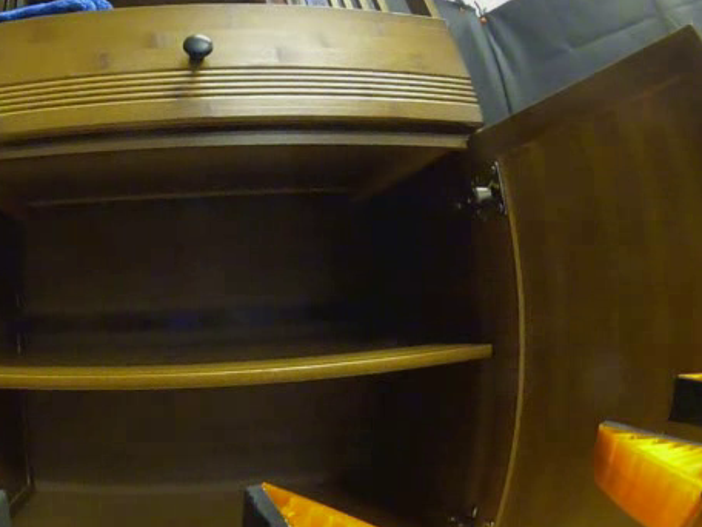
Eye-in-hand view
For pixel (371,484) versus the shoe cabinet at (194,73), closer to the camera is the shoe cabinet at (194,73).
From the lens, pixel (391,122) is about 472 mm away.
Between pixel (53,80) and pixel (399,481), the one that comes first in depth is pixel (53,80).
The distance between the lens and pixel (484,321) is 503 mm.
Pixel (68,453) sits 665 mm from the camera.
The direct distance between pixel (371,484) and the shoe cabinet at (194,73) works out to 745 mm.
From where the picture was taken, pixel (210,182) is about 625 mm away.
